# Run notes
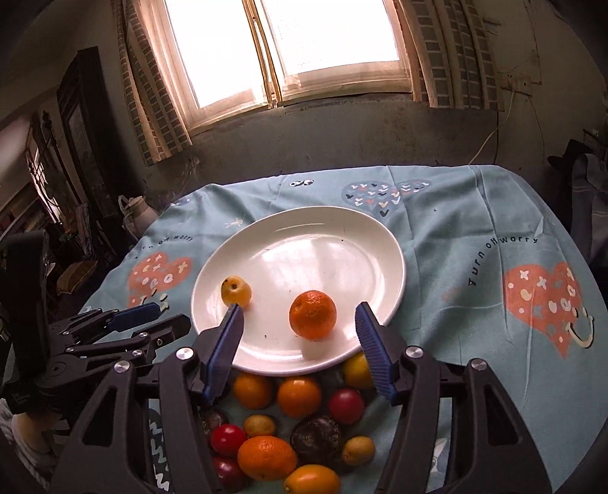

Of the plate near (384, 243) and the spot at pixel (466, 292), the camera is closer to the spot at pixel (466, 292).
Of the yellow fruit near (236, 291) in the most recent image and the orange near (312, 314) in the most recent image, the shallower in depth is the orange.
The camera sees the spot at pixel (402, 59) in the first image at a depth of 596 millimetres.
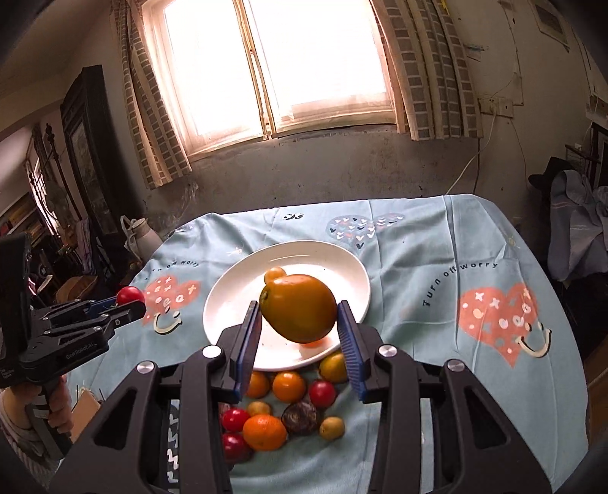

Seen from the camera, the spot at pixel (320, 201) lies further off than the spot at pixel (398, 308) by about 834 millimetres.
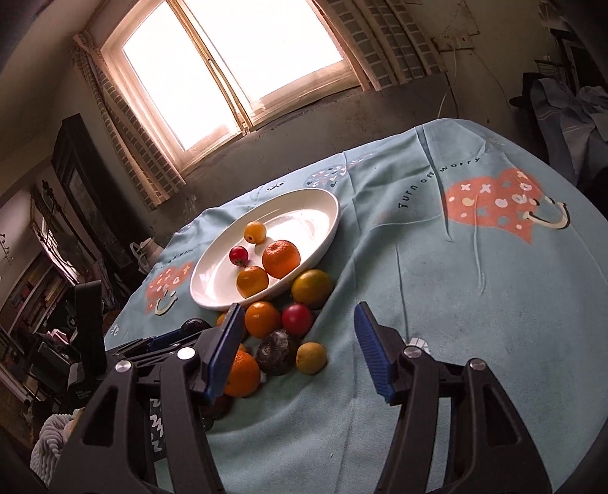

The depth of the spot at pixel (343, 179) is 397 millimetres.
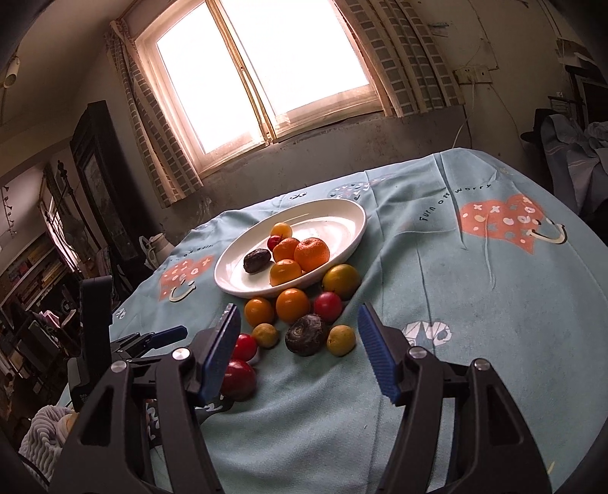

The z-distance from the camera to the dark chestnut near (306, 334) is 204 millimetres.
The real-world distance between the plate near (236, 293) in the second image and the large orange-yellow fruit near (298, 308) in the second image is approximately 319 millimetres.
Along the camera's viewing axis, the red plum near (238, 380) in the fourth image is 179 millimetres out.
